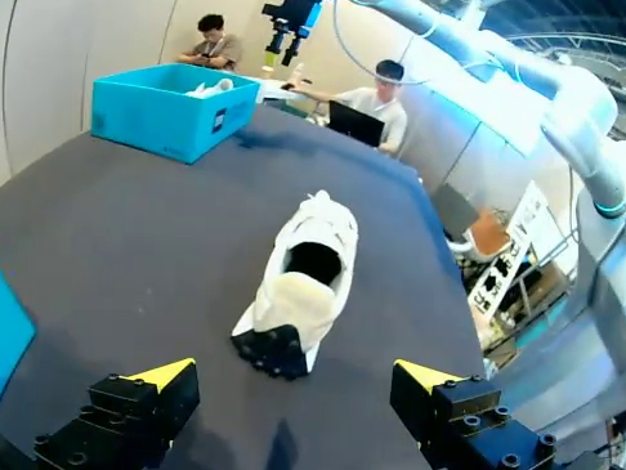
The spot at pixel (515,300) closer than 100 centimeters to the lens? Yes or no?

No

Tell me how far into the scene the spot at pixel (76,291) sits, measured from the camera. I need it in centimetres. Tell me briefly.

That's 21.9 centimeters.

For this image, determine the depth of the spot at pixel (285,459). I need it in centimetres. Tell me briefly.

The spot at pixel (285,459) sits about 18.9 centimeters away.

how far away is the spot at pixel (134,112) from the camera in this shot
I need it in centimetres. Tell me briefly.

Depth: 42.3 centimeters.

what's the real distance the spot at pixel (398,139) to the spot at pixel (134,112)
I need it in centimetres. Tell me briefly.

Around 178.4 centimeters, point to point.

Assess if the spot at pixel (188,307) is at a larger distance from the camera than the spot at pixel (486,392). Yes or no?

Yes

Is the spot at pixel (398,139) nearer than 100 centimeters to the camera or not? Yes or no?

No

